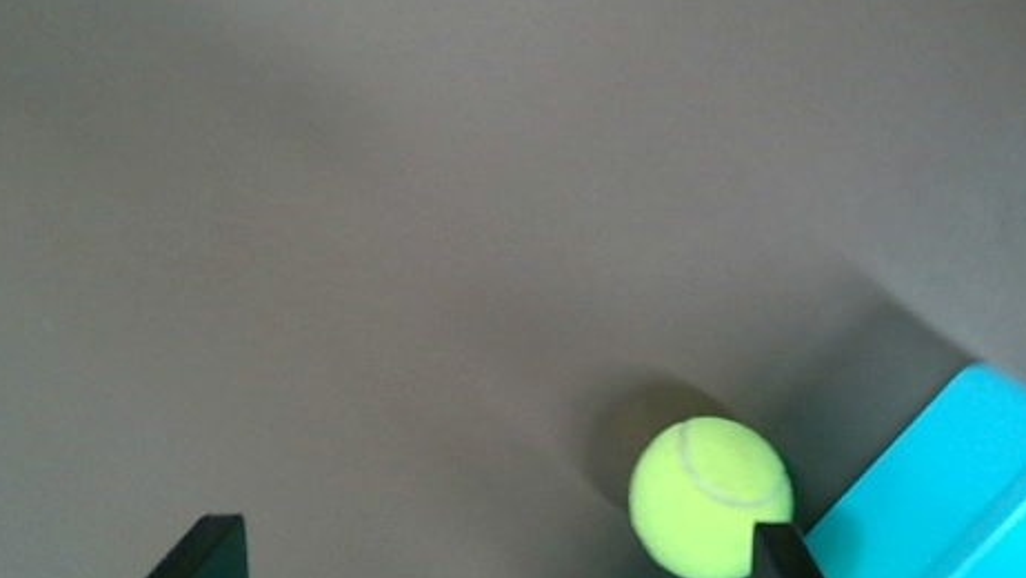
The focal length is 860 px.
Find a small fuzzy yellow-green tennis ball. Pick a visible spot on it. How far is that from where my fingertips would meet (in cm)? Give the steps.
Where the fingertips would meet: at (506, 541), depth ≈ 16.4 cm
Small fuzzy yellow-green tennis ball: at (707, 479), depth ≈ 33.6 cm
Forward = object depth - fingertip depth = 33.6 - 16.4 = 17.2 cm
Right of the fingertips ≈ 6.7 cm
Down from the fingertips ≈ 3.8 cm
Straight-line distance = sqrt(forward^2 + right^2 + down^2) = sqrt(17.2^2 + 6.7^2 + 3.8^2) = 18.8 cm
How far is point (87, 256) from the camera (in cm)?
37.4
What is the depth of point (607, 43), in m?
0.354
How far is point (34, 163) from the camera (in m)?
0.366
